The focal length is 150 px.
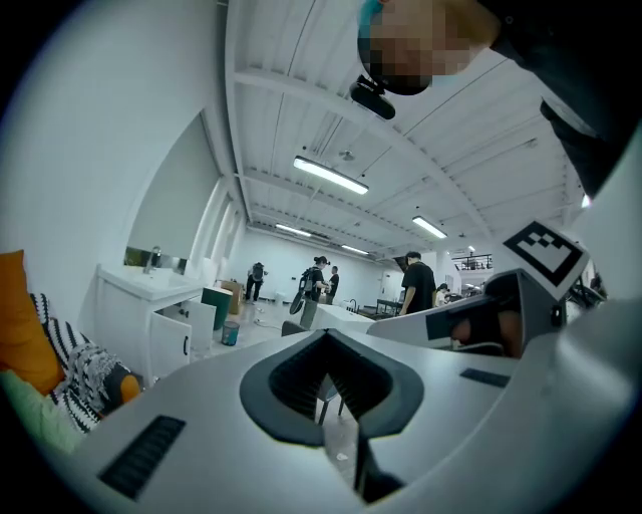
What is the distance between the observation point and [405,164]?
6.131 feet

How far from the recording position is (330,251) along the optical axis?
484.6cm

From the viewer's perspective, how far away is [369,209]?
11.119 feet

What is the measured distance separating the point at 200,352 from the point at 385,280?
16.498 ft

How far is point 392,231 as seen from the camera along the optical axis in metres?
3.835

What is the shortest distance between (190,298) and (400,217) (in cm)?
406.8

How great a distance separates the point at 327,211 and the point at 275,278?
2.649 meters

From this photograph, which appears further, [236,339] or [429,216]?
[429,216]

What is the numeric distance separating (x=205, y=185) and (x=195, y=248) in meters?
1.065

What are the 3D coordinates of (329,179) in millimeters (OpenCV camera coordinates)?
(69, -1149, 2124)

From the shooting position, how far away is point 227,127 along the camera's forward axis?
4.959 feet

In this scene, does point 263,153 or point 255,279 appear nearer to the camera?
point 263,153

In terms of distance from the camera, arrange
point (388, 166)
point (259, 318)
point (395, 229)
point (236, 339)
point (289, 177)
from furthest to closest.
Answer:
point (395, 229)
point (259, 318)
point (289, 177)
point (388, 166)
point (236, 339)

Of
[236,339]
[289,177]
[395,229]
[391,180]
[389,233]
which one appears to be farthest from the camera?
[389,233]

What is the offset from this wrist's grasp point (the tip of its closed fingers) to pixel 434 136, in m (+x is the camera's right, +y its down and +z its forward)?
(1.310, -1.492, 1.173)

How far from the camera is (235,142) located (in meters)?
1.709

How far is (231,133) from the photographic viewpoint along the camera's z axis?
153.3cm

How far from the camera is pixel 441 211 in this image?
2659 millimetres

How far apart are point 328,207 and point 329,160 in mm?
1518

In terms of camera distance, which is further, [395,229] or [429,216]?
[395,229]

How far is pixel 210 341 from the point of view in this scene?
1.097 m

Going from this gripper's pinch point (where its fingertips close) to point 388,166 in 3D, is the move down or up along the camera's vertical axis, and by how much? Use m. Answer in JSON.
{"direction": "up", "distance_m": 1.422}

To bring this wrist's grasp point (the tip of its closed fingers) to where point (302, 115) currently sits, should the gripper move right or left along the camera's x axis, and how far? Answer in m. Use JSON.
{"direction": "left", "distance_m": 0.286}

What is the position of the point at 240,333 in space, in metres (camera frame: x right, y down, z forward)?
(-1.368, 1.265, 2.101)

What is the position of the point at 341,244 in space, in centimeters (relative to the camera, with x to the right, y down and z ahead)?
(53.9, -36.6, 485.2)

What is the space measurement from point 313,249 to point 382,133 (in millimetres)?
4002

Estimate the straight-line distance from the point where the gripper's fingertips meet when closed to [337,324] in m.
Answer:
2.503
